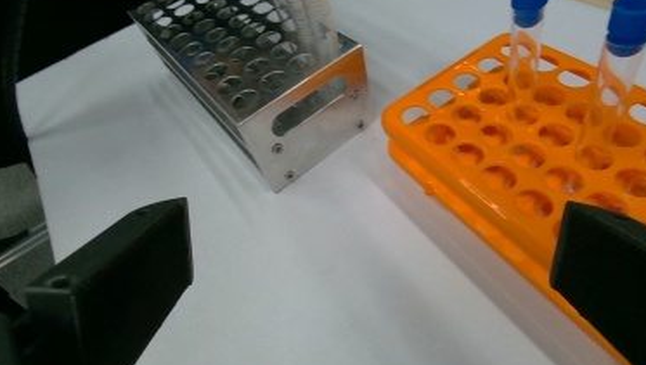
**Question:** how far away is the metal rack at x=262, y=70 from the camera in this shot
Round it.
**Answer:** about 26 centimeters

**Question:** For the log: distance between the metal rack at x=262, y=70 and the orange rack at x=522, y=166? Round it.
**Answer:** about 18 centimeters

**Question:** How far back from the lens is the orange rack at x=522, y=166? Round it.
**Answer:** about 20 centimeters

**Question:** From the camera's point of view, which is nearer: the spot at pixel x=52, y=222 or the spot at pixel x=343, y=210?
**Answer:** the spot at pixel x=343, y=210

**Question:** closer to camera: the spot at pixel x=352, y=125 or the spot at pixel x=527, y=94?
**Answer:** the spot at pixel x=527, y=94

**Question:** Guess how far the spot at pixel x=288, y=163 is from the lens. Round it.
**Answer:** about 28 centimeters

